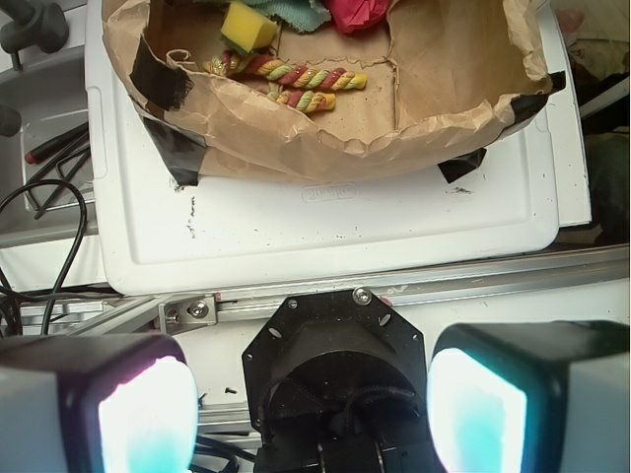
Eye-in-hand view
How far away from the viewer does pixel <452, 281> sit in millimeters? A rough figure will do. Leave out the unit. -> 276
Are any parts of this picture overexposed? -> Yes, the glowing fingertips are.
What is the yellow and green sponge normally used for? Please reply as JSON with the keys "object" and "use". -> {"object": "sponge", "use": "scrubbing and wiping dishes or surfaces clean"}
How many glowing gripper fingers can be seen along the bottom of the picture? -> There are two glowing gripper fingers.
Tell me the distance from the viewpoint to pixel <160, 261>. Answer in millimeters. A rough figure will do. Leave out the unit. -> 293
